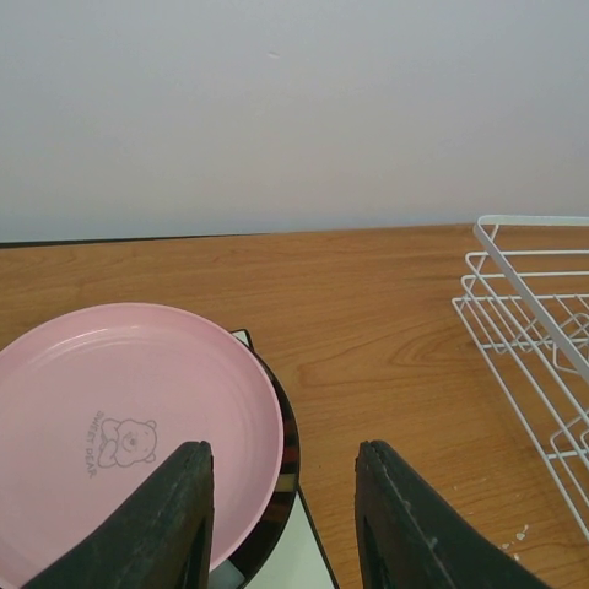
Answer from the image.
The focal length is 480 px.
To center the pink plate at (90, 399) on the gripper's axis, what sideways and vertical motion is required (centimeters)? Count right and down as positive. -13.3, 13.4
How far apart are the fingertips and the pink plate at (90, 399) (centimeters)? 27.5
